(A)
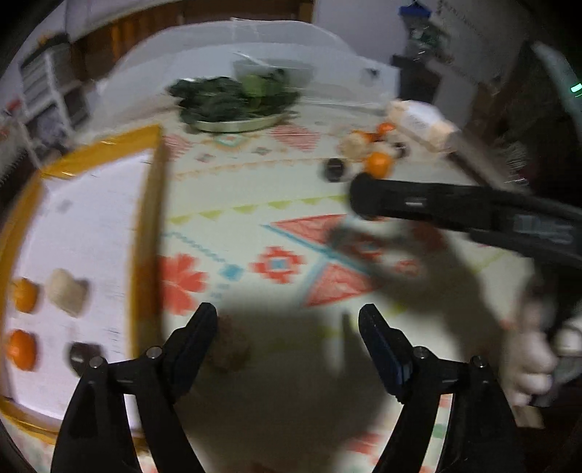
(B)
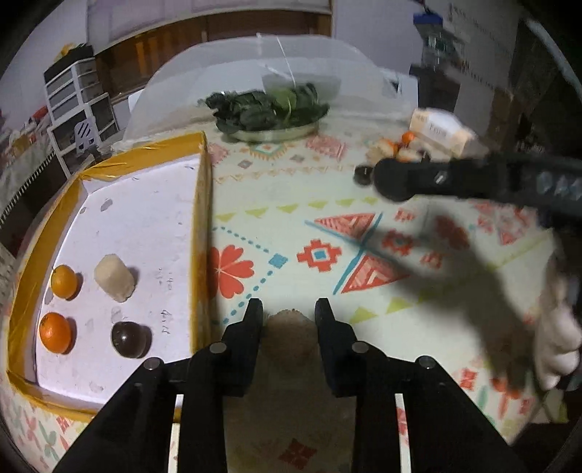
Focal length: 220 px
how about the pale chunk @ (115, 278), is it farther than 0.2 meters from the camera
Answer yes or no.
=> no
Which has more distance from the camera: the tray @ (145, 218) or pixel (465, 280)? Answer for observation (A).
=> pixel (465, 280)
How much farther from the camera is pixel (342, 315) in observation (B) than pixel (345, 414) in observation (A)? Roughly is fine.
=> 0.04 meters
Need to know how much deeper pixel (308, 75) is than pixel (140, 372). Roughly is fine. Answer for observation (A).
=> 0.30 meters
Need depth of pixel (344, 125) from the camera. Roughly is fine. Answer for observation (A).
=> 0.35 meters
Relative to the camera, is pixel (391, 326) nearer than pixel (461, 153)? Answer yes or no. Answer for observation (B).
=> yes
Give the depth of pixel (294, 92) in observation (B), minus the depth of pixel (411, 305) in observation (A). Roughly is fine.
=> 0.16 meters
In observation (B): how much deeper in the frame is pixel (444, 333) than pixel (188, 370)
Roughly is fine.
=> 0.07 meters
